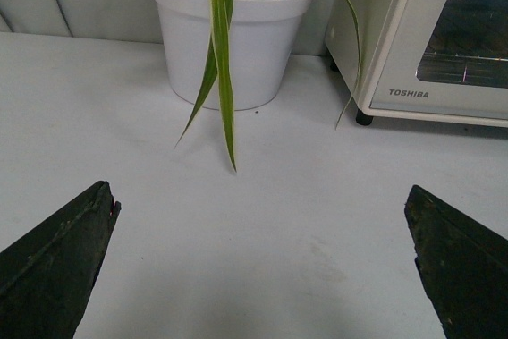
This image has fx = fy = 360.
Q1. how far till the fingertips are even with the white pot seen at (264, 26)
A rough figure will do.
A1. Approx. 10 in.

Q2. Lateral offset direction of the white pot seen at (264, 26) relative to the TCP: left or right?
A2. Right.

